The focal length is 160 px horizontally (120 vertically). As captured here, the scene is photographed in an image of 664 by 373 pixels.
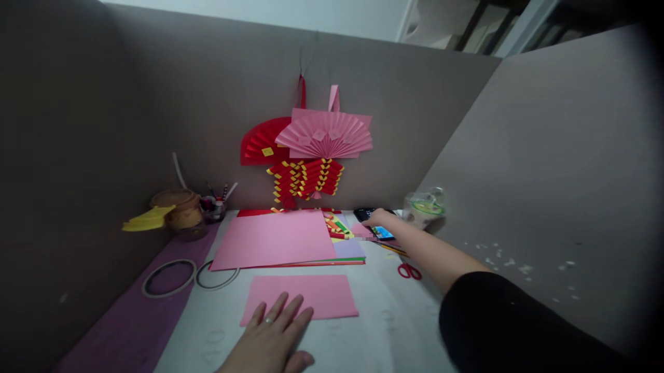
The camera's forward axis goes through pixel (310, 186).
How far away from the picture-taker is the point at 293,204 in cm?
56.7

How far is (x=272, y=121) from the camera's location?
14.39 inches

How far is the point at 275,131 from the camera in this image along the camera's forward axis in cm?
37.3

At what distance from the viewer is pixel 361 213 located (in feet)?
1.982

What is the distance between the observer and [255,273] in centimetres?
36.6

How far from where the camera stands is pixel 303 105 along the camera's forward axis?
0.365m

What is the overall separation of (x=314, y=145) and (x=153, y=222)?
384mm

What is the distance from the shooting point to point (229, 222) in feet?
1.696

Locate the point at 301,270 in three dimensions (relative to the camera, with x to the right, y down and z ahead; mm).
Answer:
(-22, 262, 385)

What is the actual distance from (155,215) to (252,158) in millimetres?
240

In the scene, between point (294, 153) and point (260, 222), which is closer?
point (294, 153)

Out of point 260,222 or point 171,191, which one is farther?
point 260,222

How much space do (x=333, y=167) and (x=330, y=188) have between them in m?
0.095

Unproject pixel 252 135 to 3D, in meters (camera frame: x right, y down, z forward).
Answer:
(-0.133, -0.156, 0.373)

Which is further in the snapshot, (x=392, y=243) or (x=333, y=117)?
(x=392, y=243)

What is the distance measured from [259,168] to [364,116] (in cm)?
35.8

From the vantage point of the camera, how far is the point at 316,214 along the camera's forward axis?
54.3 cm

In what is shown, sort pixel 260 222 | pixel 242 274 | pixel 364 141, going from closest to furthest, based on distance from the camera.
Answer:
pixel 242 274 → pixel 364 141 → pixel 260 222

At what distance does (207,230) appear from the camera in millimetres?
489

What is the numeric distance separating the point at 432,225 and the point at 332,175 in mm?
393

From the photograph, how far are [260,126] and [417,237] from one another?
46.5cm

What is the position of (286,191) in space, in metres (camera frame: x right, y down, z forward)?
(-0.076, 0.019, 0.503)

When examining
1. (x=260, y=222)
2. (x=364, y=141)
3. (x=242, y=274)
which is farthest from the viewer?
(x=260, y=222)
